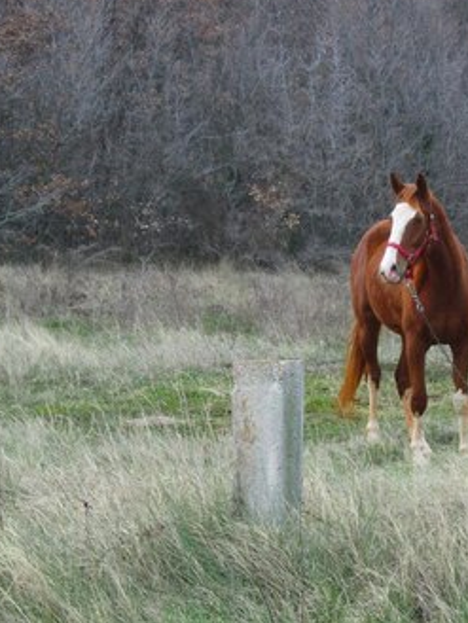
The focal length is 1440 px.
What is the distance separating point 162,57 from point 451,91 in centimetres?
699

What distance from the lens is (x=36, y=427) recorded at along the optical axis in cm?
920

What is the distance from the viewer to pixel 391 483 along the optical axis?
6.92 m

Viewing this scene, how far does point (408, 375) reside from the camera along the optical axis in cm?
1023

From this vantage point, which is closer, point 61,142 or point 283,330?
point 283,330

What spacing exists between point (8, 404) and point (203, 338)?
4.41 metres

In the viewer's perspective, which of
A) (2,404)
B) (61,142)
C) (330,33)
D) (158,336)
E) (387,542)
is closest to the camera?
(387,542)

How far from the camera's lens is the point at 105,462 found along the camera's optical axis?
7.47 metres

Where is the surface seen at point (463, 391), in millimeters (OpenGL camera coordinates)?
(1546, -536, -9663)

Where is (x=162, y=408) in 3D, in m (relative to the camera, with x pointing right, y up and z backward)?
(-0.56, -0.75, -11.19)

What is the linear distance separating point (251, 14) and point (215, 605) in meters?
31.5

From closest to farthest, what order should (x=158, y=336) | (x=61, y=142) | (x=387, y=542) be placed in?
(x=387, y=542) → (x=158, y=336) → (x=61, y=142)

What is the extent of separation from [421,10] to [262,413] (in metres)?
32.2

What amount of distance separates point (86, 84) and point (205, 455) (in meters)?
21.7

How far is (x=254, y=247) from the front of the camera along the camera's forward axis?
100ft

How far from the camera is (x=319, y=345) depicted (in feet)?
50.9

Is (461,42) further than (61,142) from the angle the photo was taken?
Yes

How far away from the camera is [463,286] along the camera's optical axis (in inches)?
396

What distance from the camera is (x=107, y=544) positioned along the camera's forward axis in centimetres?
587

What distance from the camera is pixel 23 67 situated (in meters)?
28.1

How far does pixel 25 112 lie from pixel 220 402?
17.1 meters

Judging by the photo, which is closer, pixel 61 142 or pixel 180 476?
pixel 180 476

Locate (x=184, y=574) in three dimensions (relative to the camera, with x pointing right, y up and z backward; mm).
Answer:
(-199, -1065, -5819)
